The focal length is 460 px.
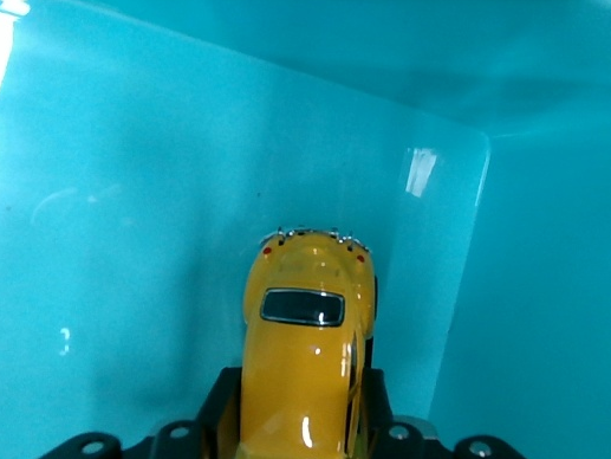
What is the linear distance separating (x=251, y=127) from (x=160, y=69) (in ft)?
0.118

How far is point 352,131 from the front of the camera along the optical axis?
181 millimetres

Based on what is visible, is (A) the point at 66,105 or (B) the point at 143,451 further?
(A) the point at 66,105

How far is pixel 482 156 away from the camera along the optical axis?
202 millimetres

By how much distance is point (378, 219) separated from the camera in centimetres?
19.0

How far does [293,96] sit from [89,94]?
0.228ft

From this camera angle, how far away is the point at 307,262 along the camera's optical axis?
150 mm

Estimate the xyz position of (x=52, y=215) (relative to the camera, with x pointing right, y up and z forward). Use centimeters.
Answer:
(-8.3, 0.5, 15.4)

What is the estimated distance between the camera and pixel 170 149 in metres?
0.162

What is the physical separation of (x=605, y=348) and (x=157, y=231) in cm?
16.1

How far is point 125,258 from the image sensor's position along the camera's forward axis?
163 mm

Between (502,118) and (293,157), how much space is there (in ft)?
0.276

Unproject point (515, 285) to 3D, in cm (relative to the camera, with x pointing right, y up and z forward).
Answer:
(8.9, -2.4, 18.8)

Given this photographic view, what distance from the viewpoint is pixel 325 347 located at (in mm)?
140

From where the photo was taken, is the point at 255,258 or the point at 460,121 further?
the point at 460,121

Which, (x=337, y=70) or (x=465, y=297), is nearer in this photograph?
(x=337, y=70)

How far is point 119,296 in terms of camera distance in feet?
0.539

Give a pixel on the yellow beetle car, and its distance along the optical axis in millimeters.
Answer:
(301, 372), 138 millimeters
